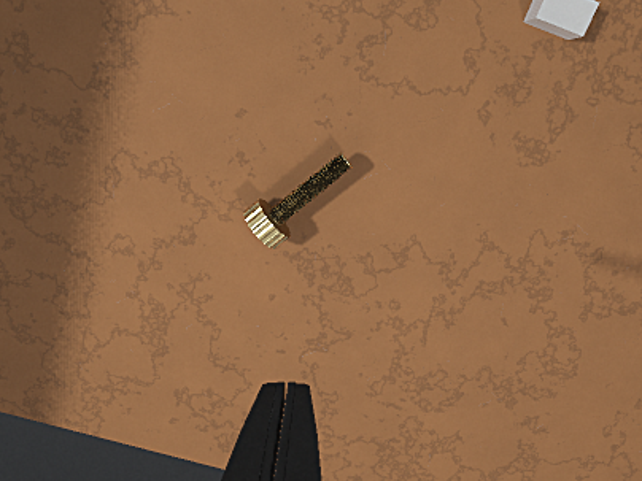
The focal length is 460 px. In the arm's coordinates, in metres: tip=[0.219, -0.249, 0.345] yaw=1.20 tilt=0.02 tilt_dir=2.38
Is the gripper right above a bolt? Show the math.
Bolt: pixel (274, 218)
Spot straight below the gripper: (314, 191)
Error right in the image ≈ -0.029 m
Error up in the image ≈ -0.016 m
Image right, in the arm's axes = (cos(yaw), sin(yaw)) = (cos(1.20), sin(1.20)) = (0.362, 0.932)
Image up, in the arm's axes = (-sin(yaw), cos(yaw)) = (-0.932, 0.362)
Move = error right × image right + error up × image up = -0.029 × (0.362, 0.932) + (-0.016) × (-0.932, 0.362) = (0.004, -0.033) m
New position = tip + move = (0.219, -0.249) + (0.004, -0.033) = (0.223, -0.282) m
Length of the move = √(0.004² + (-0.033)²) = 0.033 m
Lined up (within 0.02 m)? 0.033 ≥ 0.02, so no
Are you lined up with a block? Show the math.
Block: pixel (561, 11)
Spot straight below the gripper: (314, 191)
Error right in the image ≈ 0.168 m
Error up in the image ≈ 0.132 m
Image right, in the arm's axes = (cos(yaw), sin(yaw)) = (cos(1.20), sin(1.20)) = (0.362, 0.932)
Image up, in the arm's axes = (-sin(yaw), cos(yaw)) = (-0.932, 0.362)
Move = error right × image right + error up × image up = 0.168 × (0.362, 0.932) + 0.132 × (-0.932, 0.362) = (-0.062, 0.204) m
New position = tip + move = (0.219, -0.249) + (-0.062, 0.204) = (0.157, -0.045) m
Length of the move = √((-0.062)² + 0.204²) = 0.213 m
Lined up (within 0.02 m)? 0.213 ≥ 0.02, so no
